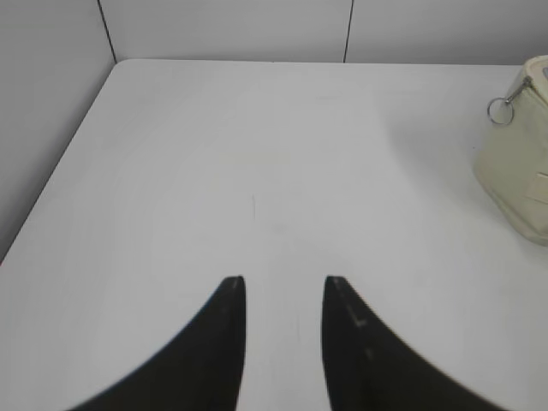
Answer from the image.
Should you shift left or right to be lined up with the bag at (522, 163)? Easy: right.
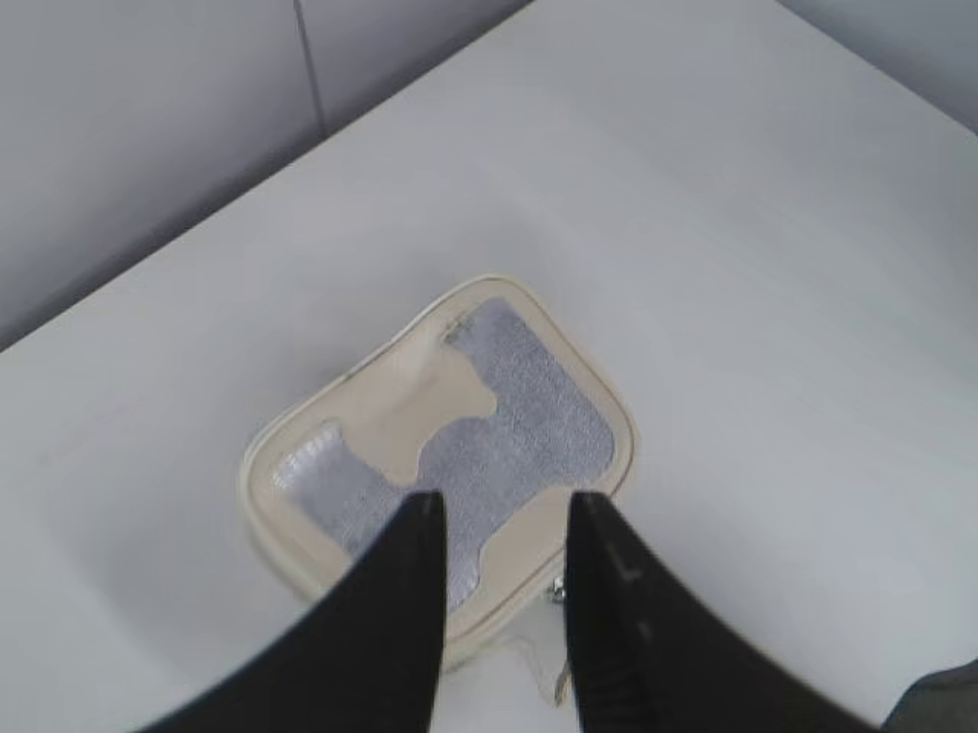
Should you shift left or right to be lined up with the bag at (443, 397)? Easy: left.
